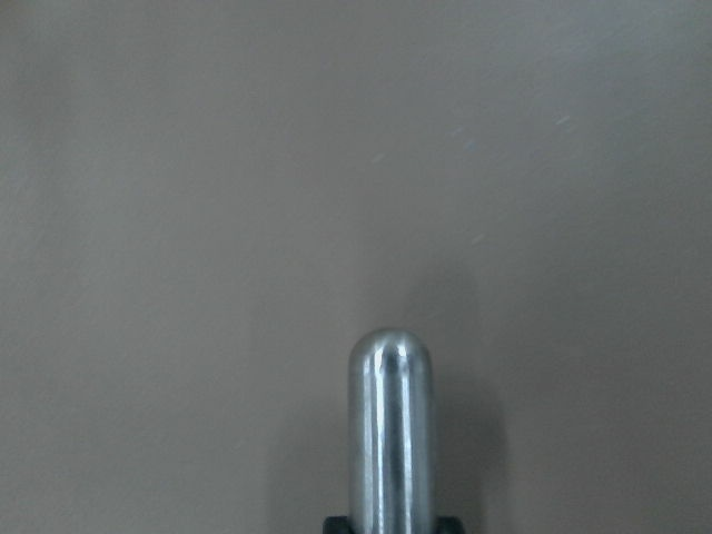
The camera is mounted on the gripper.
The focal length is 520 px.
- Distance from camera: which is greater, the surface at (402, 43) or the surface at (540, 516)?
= surface at (402, 43)
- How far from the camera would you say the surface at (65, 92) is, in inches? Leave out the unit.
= 7.7
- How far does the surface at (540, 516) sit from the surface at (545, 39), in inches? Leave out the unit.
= 7.1
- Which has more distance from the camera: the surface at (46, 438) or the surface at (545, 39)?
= surface at (545, 39)
